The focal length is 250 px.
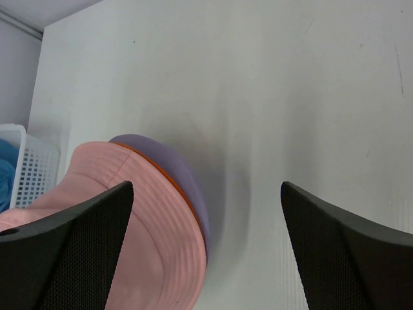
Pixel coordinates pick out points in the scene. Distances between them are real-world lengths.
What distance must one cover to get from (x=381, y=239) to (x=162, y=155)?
0.836ft

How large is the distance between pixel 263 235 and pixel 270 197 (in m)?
0.056

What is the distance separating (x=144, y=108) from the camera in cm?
51.8

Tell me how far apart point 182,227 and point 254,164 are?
0.542 ft

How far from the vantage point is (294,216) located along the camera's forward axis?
0.420ft

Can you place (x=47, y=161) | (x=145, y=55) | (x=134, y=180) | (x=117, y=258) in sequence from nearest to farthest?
(x=117, y=258)
(x=134, y=180)
(x=145, y=55)
(x=47, y=161)

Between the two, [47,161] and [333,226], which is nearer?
[333,226]

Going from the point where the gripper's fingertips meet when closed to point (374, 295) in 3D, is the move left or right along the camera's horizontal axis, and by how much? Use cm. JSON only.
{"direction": "right", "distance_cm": 4.6}

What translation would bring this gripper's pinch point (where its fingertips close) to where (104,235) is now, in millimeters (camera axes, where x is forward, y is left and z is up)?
(-40, 45, -17)

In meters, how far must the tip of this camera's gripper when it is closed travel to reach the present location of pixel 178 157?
0.158

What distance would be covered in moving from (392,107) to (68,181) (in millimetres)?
394

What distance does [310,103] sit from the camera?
0.364 m

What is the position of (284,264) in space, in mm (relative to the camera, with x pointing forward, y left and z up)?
(347, -104, -149)

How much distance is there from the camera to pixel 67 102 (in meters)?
0.657

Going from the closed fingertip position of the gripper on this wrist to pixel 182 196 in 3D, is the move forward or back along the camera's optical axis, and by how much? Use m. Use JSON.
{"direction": "forward", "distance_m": 0.125}

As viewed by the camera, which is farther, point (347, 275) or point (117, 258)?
point (117, 258)

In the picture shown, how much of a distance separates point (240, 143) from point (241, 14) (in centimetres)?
23.1

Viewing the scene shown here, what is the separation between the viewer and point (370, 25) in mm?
342

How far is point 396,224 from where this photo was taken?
296 millimetres

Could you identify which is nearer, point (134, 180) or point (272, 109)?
point (134, 180)

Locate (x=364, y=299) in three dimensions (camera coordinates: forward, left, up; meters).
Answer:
(0.072, -0.045, -0.041)

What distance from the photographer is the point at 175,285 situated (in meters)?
0.274

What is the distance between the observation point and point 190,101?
46.5cm

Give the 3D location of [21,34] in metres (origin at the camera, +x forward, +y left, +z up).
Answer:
(0.766, 0.576, 0.374)

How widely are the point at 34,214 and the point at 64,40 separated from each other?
670 millimetres

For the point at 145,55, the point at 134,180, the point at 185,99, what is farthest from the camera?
the point at 145,55

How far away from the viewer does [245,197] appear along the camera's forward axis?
0.389m
